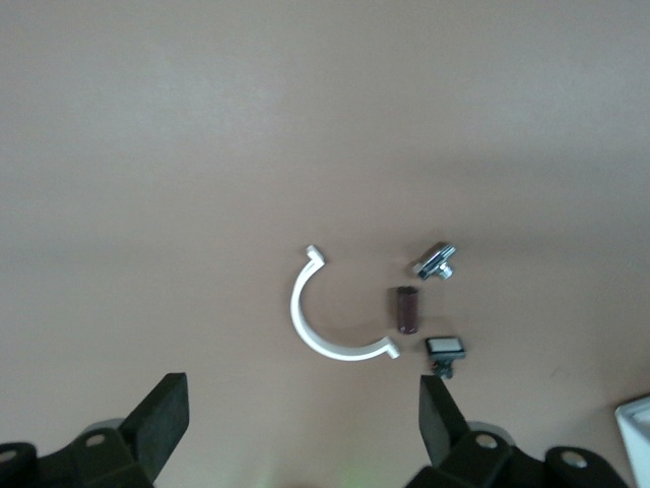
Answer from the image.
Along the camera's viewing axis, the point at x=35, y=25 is 0.469 m out.
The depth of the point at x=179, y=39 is 0.469 m.
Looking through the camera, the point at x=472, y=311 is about 0.560 m away.
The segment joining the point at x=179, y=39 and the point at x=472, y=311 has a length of 0.523 m.
